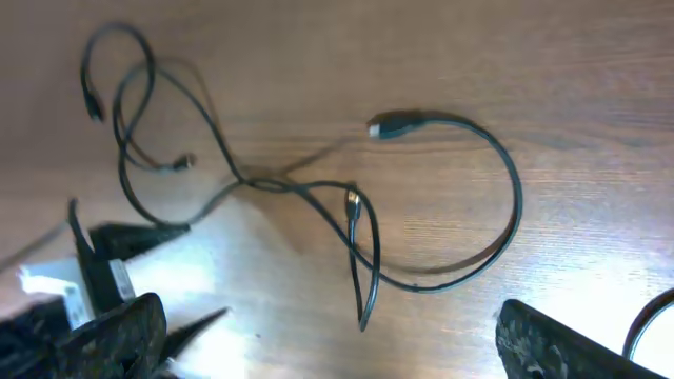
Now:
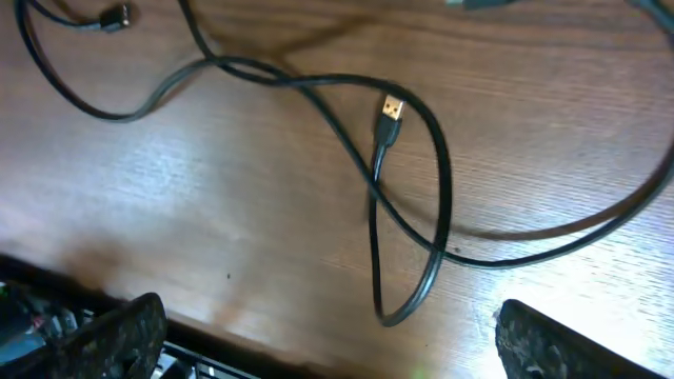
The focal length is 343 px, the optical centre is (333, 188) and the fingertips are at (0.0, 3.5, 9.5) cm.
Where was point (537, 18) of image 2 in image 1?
[423, 138]
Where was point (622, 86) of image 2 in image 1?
[478, 168]
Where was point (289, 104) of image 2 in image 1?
[291, 203]
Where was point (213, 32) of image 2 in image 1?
[242, 165]
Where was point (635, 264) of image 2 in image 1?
[527, 275]
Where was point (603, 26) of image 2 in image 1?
[457, 139]
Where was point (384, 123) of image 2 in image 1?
[350, 207]
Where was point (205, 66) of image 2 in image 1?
[238, 186]
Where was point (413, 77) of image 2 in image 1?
[362, 177]
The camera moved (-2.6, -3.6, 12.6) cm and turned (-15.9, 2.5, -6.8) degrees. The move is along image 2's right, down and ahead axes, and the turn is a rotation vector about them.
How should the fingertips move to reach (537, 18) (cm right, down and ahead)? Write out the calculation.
Match in image 1: (423, 138)
Lens distortion: small
Without the rotation = (423, 138) rotated by (15.9, -2.5, 6.8) degrees = (425, 47)
Disparity in x = 425 - 537 = -112 px
Pixels from centre = 425 - 333 = 92 px
Depth = (focal length * move right - pixels from centre * move ahead) / disparity = (343 * (-2.6) - 92 * 12.6) / (-112) = (-891.8 - 1159.2) / (-112) = -2051 / (-112) = 18.3 cm
Right of the camera ~ 11.0 cm
Down from the camera ~ -9.2 cm
Offset = (right, down, depth) - fingertips = (11.0, -9.2, 18.3) - (0.0, 3.5, 9.5) = (11.0, -12.7, 8.8) cm
If I closed now, would that point be between the fingertips? no
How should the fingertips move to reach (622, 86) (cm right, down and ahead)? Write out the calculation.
Match in image 1: (478, 168)
Lens distortion: small
Without the rotation = (478, 168) rotated by (15.9, -2.5, 6.8) degrees = (474, 87)
Disparity in x = 474 - 622 = -148 px
Pixels from centre = 474 - 333 = 141 px
Depth = (focal length * move right - pixels from centre * move ahead) / disparity = (343 * (-2.6) - 141 * 12.6) / (-148) = (-891.8 - 1776.6) / (-148) = -2668.4 / (-148) = 18.0 cm
Right of the camera ~ 15.4 cm
Down from the camera ~ -5.4 cm
Offset = (right, down, depth) - fingertips = (15.4, -5.4, 18.0) - (0.0, 3.5, 9.5) = (15.4, -8.9, 8.5) cm
If I closed now, would that point be between the fingertips? no
